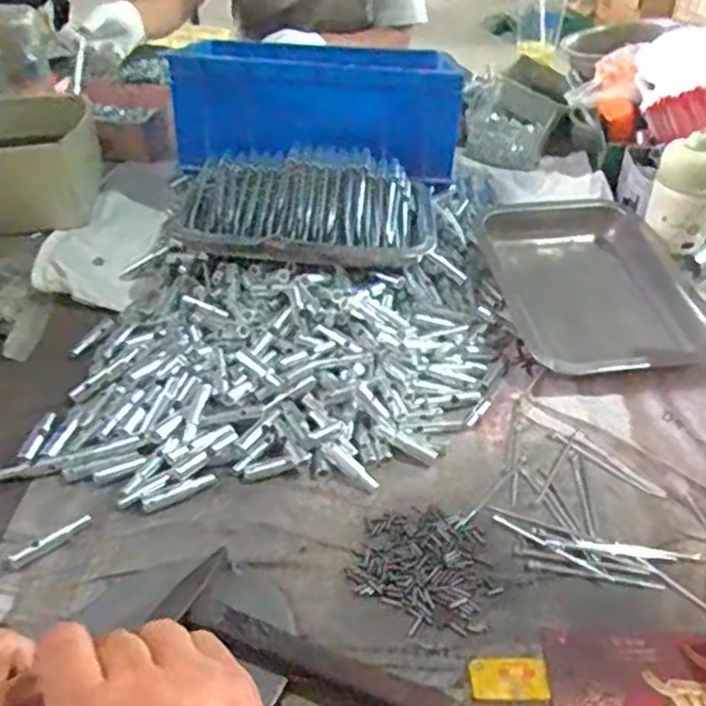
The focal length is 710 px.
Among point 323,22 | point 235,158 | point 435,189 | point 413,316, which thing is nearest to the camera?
point 413,316

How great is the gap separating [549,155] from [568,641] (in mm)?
780

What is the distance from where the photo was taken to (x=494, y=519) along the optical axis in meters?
0.49

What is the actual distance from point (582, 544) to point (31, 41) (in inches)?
30.97

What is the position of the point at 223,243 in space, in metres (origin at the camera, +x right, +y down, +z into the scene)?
(-0.118, -0.101, 0.667)

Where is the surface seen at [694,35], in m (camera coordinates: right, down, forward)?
(0.427, -0.396, 0.843)

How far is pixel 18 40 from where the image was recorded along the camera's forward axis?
81.4cm

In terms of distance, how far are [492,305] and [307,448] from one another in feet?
0.86

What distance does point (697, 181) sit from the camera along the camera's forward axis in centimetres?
68.4

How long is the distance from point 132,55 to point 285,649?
1.01 meters

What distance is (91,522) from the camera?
1.611 feet

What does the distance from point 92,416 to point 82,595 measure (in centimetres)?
15.3

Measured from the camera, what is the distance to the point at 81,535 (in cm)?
48.4

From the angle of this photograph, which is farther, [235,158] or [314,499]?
[235,158]

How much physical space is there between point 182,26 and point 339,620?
122.5cm

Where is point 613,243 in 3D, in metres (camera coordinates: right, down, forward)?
(0.292, -0.122, 0.769)

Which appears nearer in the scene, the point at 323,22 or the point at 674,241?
the point at 674,241

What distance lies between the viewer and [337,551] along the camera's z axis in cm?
47.7

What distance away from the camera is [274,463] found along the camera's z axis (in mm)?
529

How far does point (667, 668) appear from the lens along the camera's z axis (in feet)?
1.31

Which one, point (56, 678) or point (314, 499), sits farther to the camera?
point (314, 499)

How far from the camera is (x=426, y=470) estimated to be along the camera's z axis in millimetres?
530

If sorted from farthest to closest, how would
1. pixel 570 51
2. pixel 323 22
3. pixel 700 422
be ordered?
pixel 323 22 > pixel 570 51 > pixel 700 422
